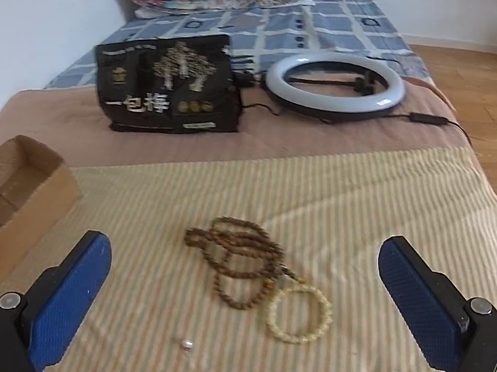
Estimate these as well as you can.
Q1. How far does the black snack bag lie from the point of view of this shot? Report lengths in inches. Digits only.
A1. 19.0

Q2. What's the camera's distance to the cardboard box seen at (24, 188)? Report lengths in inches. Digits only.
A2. 16.5

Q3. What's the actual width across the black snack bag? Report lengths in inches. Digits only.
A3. 5.8

